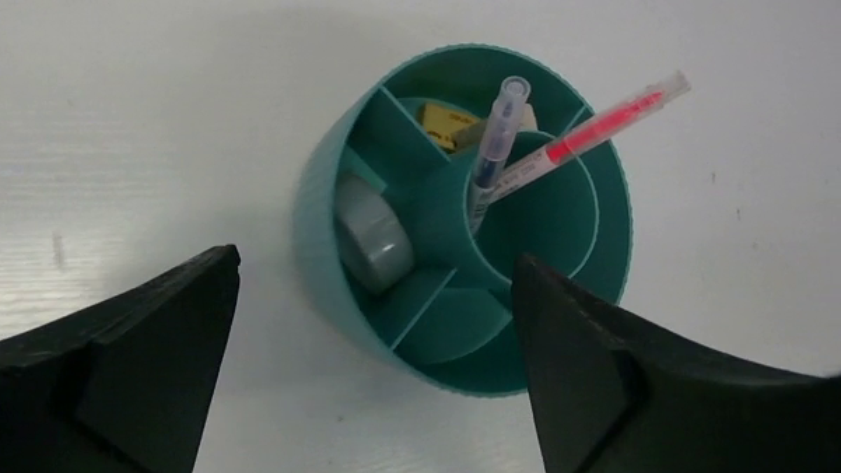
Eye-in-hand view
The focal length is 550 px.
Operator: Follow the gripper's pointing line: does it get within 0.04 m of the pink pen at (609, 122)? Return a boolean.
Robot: false
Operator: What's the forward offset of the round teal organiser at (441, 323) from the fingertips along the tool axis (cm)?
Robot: Looks like 5.6 cm.
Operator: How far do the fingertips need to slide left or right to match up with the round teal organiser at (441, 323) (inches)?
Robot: 1.2 in to the right to line up with the round teal organiser at (441, 323).
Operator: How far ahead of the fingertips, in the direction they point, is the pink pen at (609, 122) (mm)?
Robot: Approx. 65 mm.
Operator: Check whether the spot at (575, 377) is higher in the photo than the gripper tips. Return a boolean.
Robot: False.
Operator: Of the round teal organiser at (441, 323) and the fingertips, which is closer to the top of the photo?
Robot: The fingertips are nearer the top of the photo than the round teal organiser at (441, 323).
